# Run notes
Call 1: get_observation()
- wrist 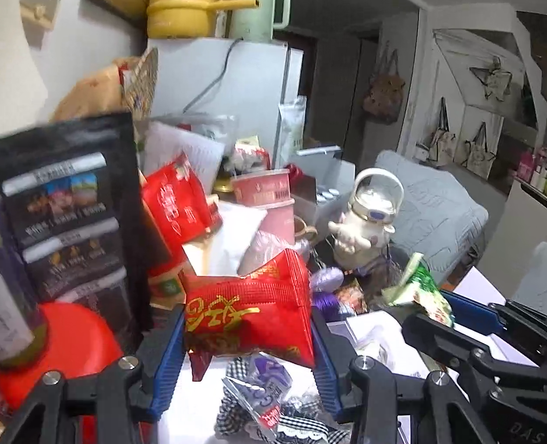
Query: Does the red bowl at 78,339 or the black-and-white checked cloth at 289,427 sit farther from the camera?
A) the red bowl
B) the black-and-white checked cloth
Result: B)
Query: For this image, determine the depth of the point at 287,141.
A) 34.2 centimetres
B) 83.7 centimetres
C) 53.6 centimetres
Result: C)
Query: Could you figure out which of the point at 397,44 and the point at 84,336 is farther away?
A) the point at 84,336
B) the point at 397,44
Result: B)
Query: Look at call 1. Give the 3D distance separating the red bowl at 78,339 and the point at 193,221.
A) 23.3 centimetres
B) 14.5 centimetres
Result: A)
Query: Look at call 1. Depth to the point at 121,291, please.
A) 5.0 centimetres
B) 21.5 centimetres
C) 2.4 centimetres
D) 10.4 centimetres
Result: B)
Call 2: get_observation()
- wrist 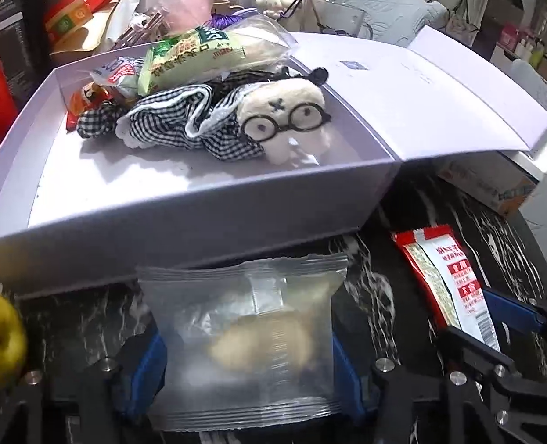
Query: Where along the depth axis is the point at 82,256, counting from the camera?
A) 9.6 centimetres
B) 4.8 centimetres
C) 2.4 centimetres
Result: A)
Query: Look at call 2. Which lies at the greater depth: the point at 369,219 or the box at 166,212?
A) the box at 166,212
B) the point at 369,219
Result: B)
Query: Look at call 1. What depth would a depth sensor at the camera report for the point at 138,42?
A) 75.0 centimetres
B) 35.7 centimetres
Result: A)
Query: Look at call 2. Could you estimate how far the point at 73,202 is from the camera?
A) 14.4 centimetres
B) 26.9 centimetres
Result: A)
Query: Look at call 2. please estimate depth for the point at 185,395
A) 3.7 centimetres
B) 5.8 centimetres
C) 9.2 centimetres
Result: C)
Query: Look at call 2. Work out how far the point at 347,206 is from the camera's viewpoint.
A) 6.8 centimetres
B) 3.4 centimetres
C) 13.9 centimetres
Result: C)
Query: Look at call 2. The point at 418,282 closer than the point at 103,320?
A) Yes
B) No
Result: B)
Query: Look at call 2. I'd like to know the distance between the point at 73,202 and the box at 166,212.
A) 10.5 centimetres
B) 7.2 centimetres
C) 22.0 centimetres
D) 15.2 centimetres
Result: A)
